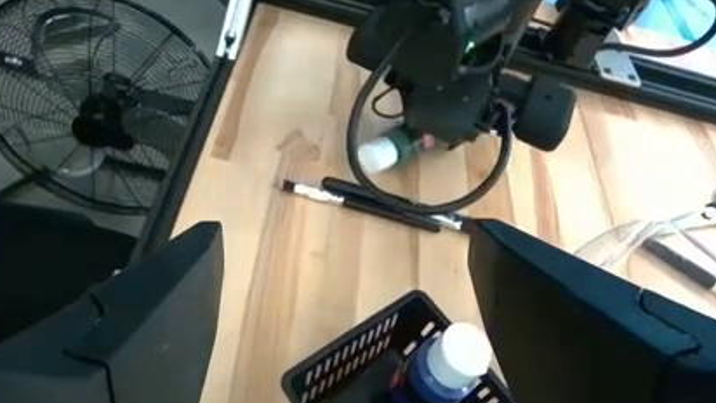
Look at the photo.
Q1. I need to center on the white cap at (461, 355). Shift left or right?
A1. right

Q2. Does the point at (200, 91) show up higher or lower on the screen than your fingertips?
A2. higher

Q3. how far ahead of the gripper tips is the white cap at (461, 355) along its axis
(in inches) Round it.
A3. ~5 in

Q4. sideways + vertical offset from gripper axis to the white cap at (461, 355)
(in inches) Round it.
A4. right 3 in and down 5 in

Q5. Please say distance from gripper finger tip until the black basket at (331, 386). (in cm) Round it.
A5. ~27 cm

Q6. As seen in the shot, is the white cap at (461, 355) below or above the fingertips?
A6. below

